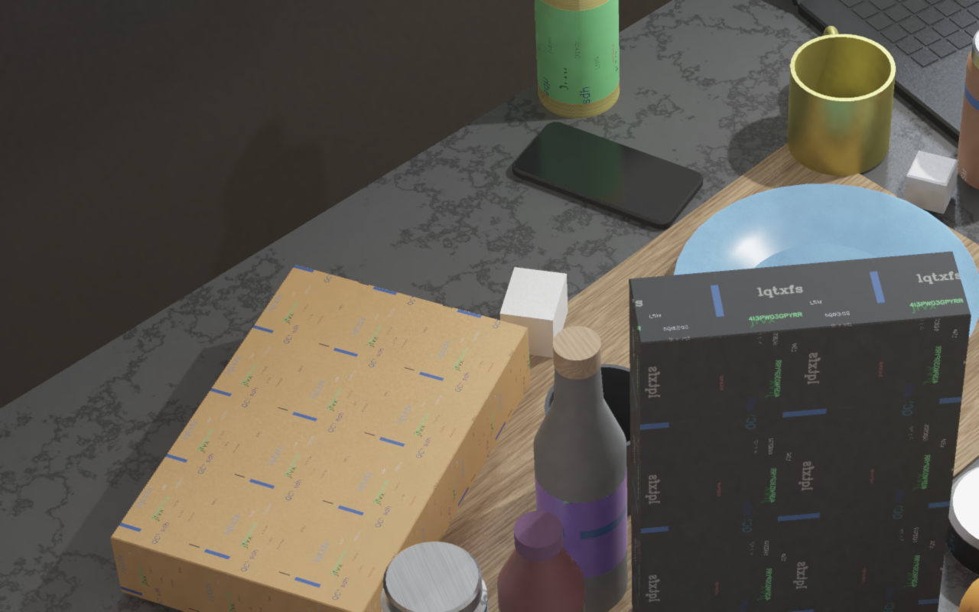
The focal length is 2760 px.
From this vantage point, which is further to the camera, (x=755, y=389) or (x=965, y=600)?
(x=965, y=600)

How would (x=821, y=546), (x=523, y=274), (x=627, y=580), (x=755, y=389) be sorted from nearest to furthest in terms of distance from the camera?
(x=755, y=389) → (x=821, y=546) → (x=627, y=580) → (x=523, y=274)

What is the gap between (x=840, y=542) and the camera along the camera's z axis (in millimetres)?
1743

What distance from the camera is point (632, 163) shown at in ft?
7.121

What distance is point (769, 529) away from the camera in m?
1.729

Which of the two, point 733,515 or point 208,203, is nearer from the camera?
point 733,515

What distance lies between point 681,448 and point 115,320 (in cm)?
75.9

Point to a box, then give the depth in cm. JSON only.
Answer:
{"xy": [323, 451], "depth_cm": 189.4}

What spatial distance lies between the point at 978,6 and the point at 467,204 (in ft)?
1.547

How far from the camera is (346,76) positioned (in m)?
2.331

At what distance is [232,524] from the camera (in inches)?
72.84

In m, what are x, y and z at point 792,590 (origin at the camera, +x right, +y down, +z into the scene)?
(0.195, 0.183, 1.773)

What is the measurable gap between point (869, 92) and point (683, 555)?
58.0 cm

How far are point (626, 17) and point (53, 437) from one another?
80.2 cm

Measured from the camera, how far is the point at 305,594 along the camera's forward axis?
1804 mm

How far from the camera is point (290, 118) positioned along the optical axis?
7.581 ft

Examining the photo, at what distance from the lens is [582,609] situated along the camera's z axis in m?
1.732

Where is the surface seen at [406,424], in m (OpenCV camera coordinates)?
(-0.057, 0.082, 1.908)

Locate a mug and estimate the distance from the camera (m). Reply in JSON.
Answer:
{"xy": [840, 104], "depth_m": 2.107}
